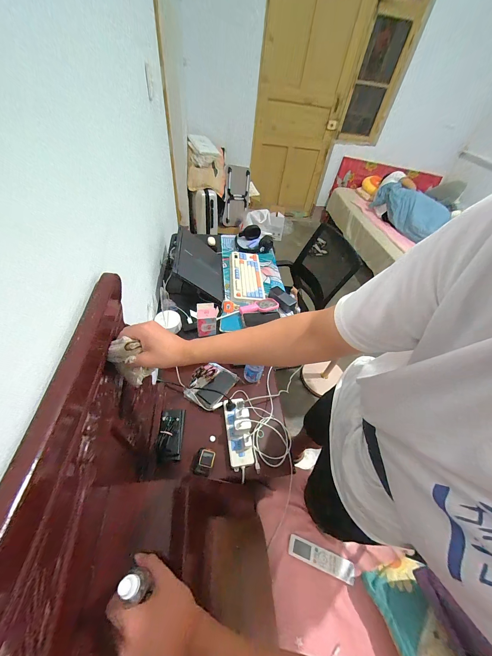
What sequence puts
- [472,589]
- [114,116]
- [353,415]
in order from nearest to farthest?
[472,589], [353,415], [114,116]

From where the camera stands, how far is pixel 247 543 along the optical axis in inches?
24.39

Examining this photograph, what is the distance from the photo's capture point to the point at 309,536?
0.723 metres

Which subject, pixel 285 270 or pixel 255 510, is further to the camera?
pixel 285 270

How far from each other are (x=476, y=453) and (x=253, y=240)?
4.076ft

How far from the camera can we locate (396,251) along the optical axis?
7.010 ft

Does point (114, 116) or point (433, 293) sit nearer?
point (433, 293)

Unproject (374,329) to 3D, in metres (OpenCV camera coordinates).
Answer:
(0.154, 0.002, 0.280)

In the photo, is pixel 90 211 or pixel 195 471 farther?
pixel 90 211

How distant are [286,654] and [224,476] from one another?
488 millimetres

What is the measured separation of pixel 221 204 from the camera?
218.9cm

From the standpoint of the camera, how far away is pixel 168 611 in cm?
31.4

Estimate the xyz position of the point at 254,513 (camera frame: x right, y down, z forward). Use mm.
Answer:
(25, 546, 688)

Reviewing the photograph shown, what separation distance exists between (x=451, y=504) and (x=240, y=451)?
58.2 cm

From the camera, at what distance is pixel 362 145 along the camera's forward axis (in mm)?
2128

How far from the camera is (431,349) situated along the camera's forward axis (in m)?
0.234

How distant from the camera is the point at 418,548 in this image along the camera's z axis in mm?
292

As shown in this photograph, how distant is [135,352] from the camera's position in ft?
1.317

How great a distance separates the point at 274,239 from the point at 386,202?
42.73 inches

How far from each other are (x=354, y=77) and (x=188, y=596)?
113.44 inches

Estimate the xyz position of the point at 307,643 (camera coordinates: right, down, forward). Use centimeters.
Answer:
(15.4, 79.2, 58.7)

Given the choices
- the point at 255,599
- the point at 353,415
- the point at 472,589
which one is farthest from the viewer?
the point at 255,599

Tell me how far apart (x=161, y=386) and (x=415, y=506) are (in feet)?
2.480
